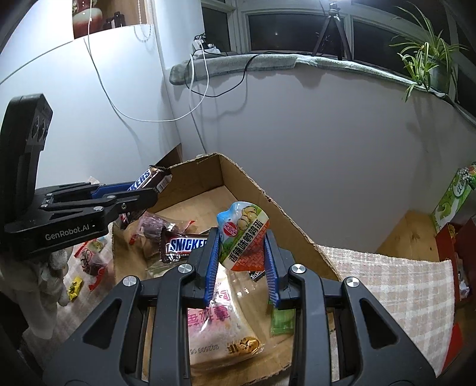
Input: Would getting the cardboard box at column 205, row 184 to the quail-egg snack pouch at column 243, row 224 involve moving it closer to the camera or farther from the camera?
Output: closer
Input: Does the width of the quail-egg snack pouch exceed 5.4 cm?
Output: no
